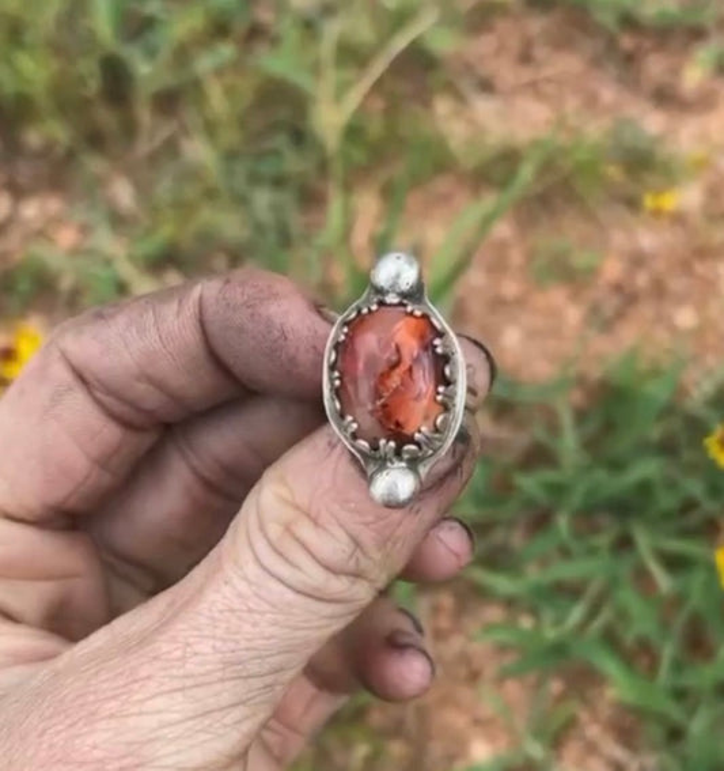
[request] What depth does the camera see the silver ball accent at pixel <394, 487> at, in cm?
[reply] 27.8
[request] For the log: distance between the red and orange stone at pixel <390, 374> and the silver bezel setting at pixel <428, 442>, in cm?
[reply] 1.1
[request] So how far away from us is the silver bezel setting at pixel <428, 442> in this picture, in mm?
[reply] 278
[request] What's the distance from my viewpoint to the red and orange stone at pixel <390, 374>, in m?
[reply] 0.275
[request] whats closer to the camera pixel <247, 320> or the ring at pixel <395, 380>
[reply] ring at pixel <395, 380>
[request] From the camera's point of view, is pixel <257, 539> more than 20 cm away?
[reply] Yes.
